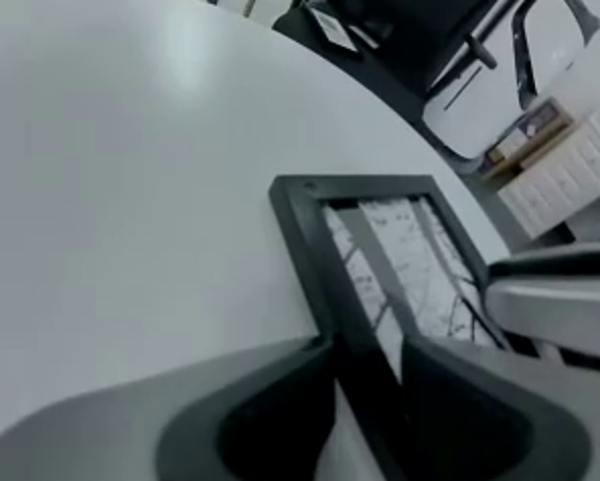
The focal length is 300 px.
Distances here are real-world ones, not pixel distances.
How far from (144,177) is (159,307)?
0.05 meters

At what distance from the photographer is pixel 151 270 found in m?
0.10

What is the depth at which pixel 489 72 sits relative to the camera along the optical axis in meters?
0.91

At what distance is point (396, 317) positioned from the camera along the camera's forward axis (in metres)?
0.12

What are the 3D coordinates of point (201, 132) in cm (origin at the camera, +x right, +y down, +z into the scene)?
(-4.9, -5.0, 14.1)

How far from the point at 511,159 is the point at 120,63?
195.2 centimetres

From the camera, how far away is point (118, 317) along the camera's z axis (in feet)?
0.30

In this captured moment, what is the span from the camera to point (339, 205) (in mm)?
140

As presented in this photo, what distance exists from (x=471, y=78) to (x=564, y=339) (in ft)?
3.99

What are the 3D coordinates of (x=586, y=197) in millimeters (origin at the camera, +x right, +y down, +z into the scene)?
(1591, -176, 1248)

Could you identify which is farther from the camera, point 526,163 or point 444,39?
point 526,163

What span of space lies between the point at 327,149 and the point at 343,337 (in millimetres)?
104

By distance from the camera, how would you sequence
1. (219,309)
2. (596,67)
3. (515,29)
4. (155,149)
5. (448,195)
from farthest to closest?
(596,67)
(515,29)
(448,195)
(155,149)
(219,309)

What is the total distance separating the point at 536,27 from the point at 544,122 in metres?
0.75

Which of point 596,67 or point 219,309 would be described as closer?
point 219,309

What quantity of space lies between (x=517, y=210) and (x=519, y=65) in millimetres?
1041

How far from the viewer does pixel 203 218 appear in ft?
0.40

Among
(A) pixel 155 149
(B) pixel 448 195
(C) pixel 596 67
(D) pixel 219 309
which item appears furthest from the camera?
(C) pixel 596 67

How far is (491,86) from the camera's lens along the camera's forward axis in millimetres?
939

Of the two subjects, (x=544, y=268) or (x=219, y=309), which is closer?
(x=219, y=309)

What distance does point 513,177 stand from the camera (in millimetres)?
1672

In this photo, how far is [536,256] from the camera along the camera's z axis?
0.15 metres

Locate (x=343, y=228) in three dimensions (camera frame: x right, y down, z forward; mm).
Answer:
(19, -5, 134)
